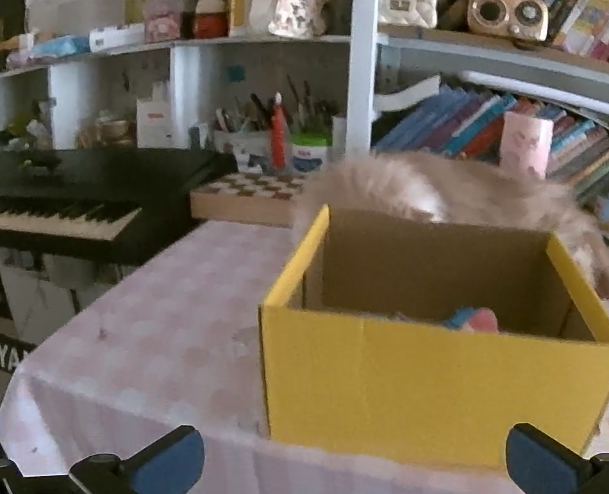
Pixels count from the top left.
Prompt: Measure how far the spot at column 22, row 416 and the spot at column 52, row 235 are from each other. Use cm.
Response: 38.7

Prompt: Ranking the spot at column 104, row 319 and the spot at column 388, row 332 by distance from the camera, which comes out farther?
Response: spot at column 104, row 319

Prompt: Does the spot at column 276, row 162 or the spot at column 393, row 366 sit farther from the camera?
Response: spot at column 276, row 162

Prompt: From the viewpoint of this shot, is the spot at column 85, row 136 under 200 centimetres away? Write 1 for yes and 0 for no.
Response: 1

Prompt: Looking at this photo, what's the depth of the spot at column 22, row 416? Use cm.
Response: 42.2

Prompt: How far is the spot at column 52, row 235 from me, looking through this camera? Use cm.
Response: 73.2

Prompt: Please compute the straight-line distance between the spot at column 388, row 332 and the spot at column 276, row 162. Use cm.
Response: 65.9

